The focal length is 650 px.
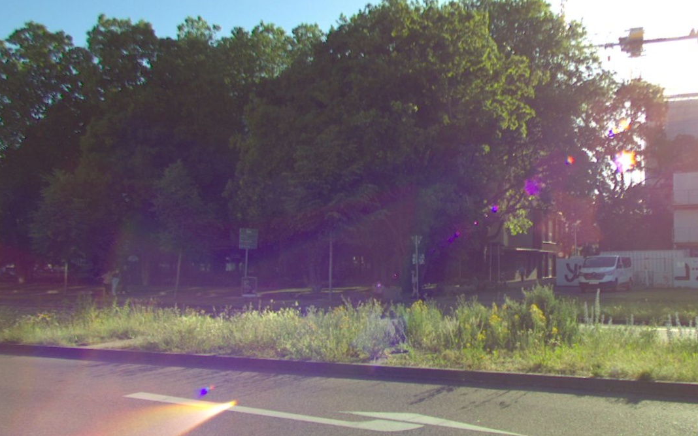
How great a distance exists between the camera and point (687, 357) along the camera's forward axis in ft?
25.8

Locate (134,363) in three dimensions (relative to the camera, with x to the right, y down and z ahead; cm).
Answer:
(-327, 219, 1027)

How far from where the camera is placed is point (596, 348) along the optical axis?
30.7 ft

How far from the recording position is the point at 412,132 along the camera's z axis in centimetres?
3021

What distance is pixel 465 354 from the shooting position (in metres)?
8.78

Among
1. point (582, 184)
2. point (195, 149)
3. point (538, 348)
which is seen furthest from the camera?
point (582, 184)

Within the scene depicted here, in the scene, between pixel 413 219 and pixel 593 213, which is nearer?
pixel 413 219

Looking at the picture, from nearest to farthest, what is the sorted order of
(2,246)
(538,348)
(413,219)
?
(538,348)
(413,219)
(2,246)

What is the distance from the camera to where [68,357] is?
1137cm

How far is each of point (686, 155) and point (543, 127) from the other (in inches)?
794

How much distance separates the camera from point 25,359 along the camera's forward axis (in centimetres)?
1152

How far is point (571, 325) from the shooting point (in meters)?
9.95

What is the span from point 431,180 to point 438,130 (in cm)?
947

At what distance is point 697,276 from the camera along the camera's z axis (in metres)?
38.4

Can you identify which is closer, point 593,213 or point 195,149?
point 195,149

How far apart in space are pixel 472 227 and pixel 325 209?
376 inches

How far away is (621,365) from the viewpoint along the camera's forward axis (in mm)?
7339

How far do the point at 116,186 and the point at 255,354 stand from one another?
37.6 m

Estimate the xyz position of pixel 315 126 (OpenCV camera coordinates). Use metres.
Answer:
(-1.56, -4.31, 32.39)

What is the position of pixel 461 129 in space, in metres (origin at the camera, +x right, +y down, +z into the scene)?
(5.61, -4.24, 32.23)

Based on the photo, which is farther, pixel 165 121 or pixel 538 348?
pixel 165 121

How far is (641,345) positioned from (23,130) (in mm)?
48259

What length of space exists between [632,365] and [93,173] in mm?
42315
